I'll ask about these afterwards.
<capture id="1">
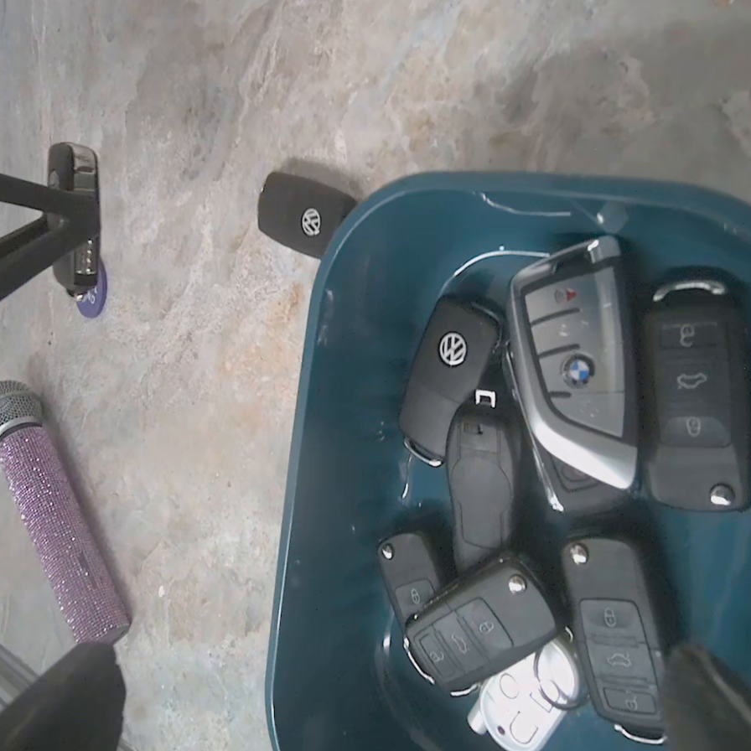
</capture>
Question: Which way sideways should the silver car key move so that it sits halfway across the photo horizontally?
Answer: left

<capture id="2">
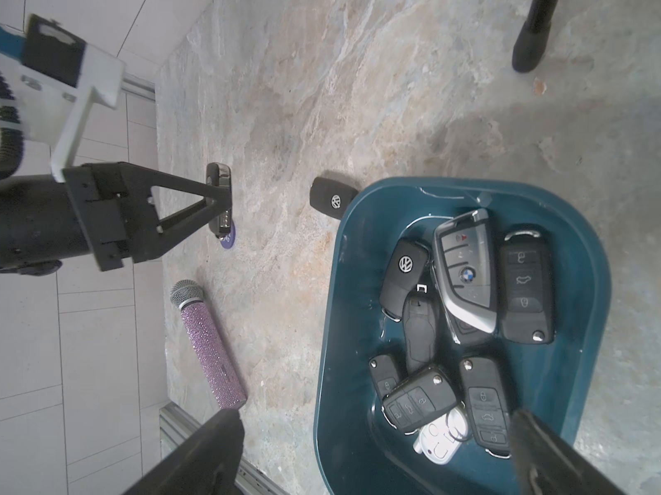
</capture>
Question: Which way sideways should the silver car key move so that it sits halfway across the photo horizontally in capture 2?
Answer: left

